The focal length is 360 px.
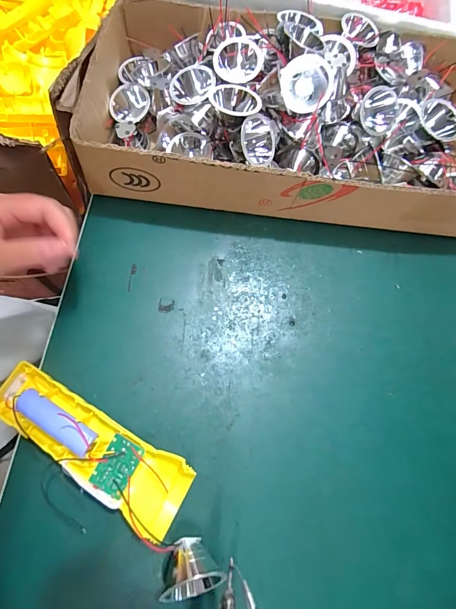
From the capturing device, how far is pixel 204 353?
0.33 meters

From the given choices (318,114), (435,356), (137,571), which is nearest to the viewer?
(137,571)

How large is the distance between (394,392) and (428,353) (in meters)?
0.05

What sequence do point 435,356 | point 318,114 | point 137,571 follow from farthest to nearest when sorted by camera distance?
point 435,356
point 318,114
point 137,571

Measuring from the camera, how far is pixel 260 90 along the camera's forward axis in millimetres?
295

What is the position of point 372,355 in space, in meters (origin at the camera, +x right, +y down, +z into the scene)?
(0.129, 0.041, 0.343)

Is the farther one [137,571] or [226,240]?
[226,240]

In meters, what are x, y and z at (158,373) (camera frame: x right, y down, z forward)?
(-0.061, 0.056, 0.319)

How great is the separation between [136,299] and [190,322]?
55mm

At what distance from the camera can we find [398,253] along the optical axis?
14.81 inches

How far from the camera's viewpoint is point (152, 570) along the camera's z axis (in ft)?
0.93

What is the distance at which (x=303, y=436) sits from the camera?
1.054 ft

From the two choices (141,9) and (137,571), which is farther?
(141,9)

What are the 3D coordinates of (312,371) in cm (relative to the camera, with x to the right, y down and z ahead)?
(7.4, 5.4, 33.5)

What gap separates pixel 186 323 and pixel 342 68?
27.0cm

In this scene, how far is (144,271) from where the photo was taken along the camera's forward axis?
13.45 inches

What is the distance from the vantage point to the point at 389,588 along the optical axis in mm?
297

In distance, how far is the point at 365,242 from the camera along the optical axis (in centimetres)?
37.5

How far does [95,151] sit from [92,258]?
103 millimetres

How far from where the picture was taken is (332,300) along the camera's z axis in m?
0.35

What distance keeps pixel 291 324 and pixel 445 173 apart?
0.671 ft

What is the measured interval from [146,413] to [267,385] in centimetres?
10.5

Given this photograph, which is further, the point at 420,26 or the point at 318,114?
the point at 420,26
